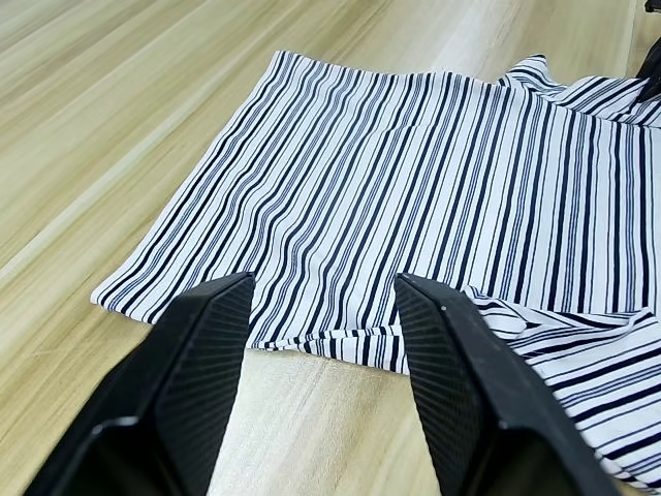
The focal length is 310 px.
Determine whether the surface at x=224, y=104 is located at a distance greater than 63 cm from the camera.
no
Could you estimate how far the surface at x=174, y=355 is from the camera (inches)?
The estimated depth of the surface at x=174, y=355 from the camera is 2.3 in.
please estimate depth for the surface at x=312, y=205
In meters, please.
From where the picture was taken, the surface at x=312, y=205 is about 0.249 m away.
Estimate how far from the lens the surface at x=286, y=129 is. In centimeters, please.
From the lens, the surface at x=286, y=129 is about 29.2 cm away.
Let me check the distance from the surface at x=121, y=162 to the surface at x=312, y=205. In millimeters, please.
The distance from the surface at x=121, y=162 to the surface at x=312, y=205 is 184 mm.
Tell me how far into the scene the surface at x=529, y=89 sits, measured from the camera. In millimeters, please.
The range from the camera to the surface at x=529, y=89 is 294 mm.
